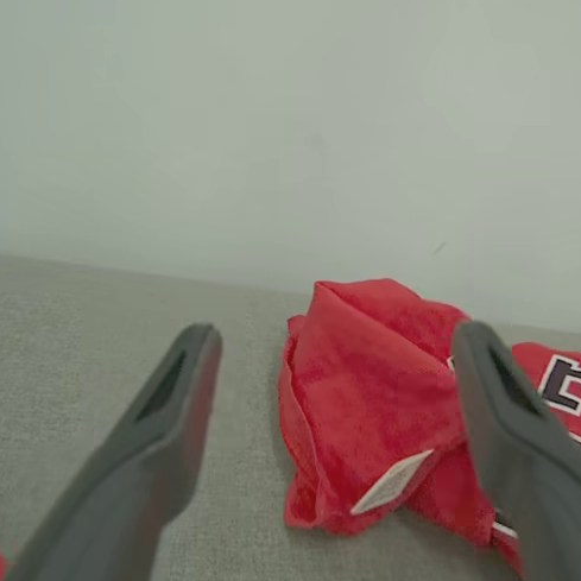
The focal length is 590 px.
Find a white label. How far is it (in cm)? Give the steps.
Position in the image: (393, 481)
Edge pixels: (363, 513), (425, 450)
Span in pixels = √((425 − 363)² + (513 − 450)²) = 88 px
True span ≈ 3.6 cm
Distance = focal length × true span / span in pixels = 590 × 3.6 / 88 = 24.1 cm
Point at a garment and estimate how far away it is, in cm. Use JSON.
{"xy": [372, 425], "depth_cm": 25.8}
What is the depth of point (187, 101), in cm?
53.0
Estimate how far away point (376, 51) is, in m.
0.536
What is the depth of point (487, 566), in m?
0.244
